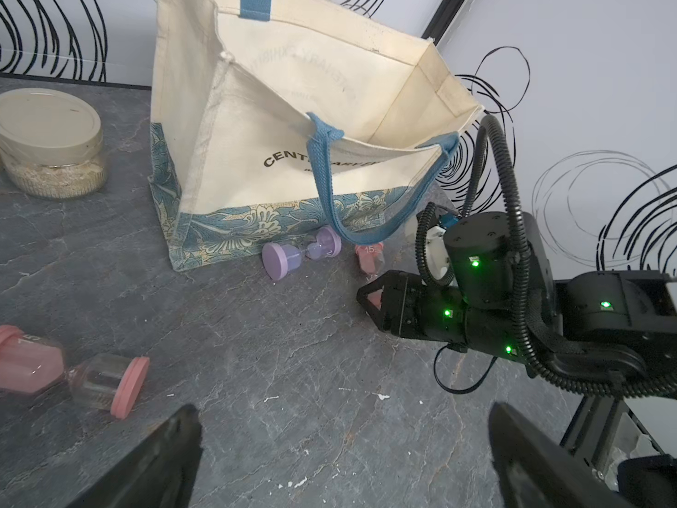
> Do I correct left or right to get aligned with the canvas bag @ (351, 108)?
right
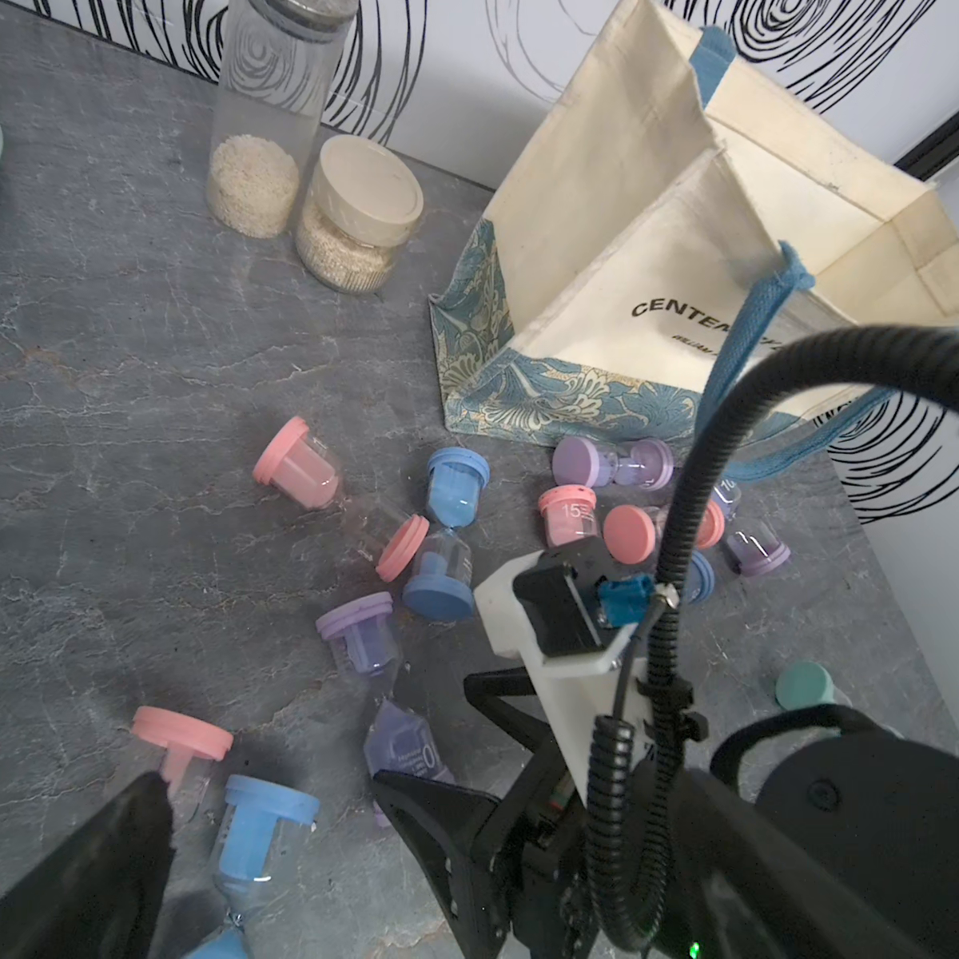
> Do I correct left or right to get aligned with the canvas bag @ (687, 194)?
right
